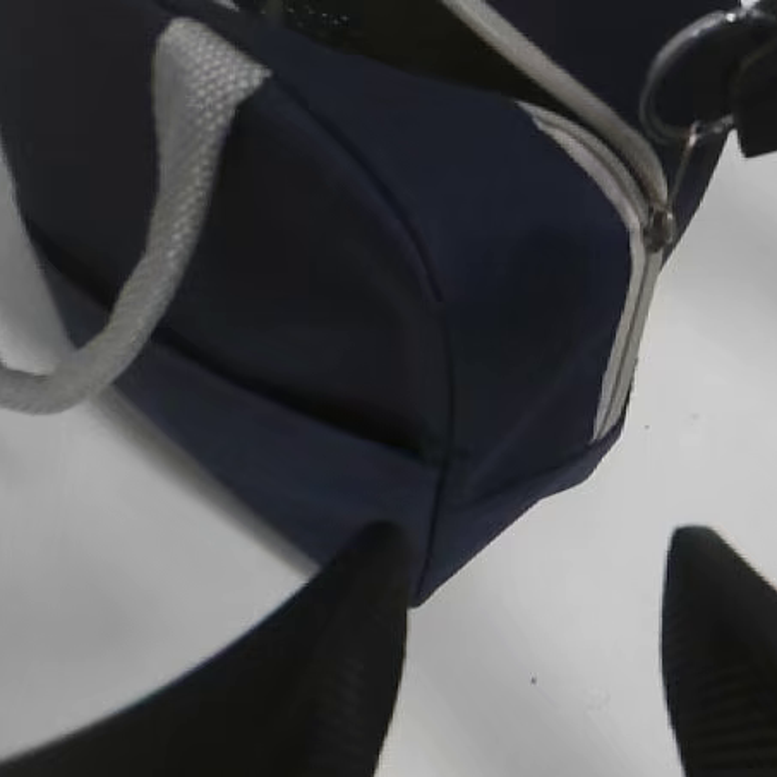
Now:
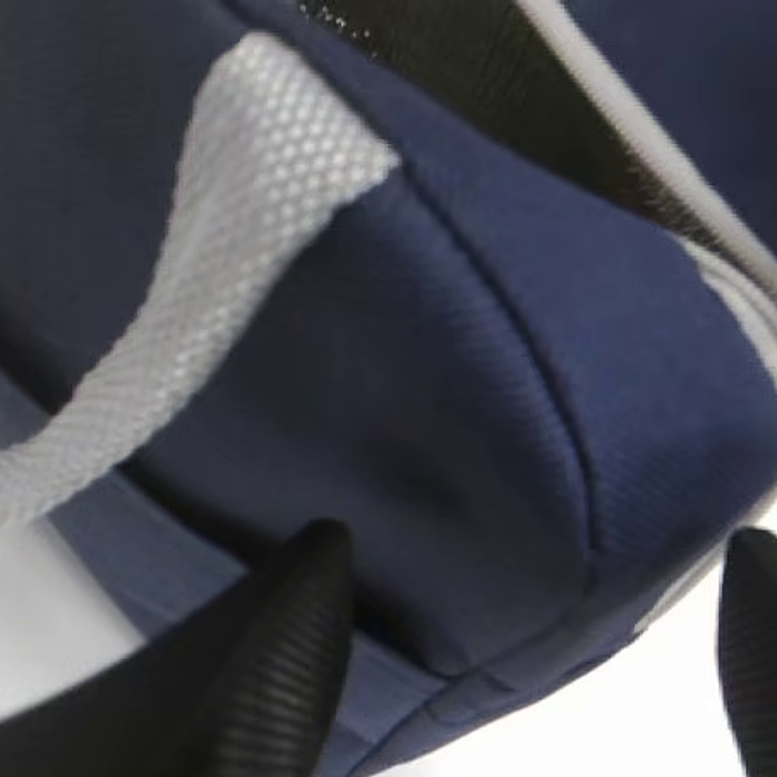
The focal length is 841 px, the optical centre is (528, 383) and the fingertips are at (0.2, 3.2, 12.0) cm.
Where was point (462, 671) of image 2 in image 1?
[444, 454]
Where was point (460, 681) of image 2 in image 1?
[447, 464]
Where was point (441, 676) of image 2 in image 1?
[436, 465]
